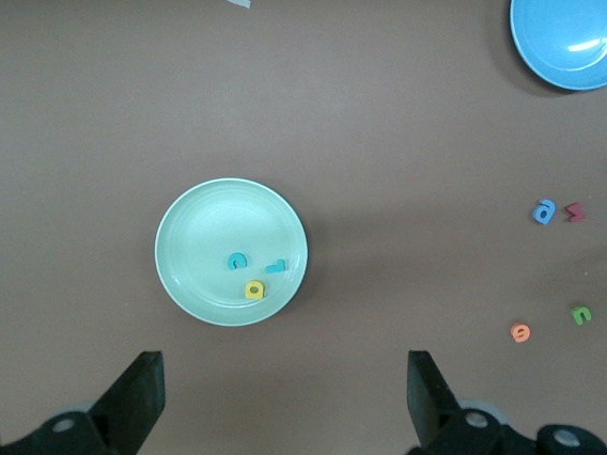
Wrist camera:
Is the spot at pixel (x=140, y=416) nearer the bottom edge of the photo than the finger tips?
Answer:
yes
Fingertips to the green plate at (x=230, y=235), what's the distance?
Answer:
about 408 mm
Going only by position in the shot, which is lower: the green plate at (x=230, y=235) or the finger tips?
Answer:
the finger tips
